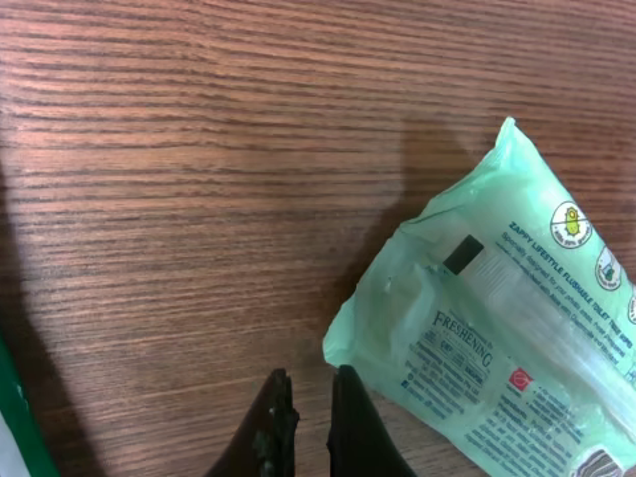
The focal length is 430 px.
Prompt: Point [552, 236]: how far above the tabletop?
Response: Around 2.5 cm.

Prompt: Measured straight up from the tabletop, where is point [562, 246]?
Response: Around 2.6 cm.

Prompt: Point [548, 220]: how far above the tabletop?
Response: Around 2.4 cm.

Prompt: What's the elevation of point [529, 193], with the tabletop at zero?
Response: Around 2.2 cm.

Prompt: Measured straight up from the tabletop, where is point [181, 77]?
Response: Around 0.0 cm.

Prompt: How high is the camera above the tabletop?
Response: Around 11.0 cm.

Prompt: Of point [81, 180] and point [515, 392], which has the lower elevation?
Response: Point [81, 180].

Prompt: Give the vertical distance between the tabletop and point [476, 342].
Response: Around 2.0 cm.

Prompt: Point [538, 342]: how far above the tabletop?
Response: Around 2.5 cm.

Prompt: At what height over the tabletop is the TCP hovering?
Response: Around 2.5 cm.

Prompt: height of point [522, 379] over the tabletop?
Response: Around 2.3 cm.

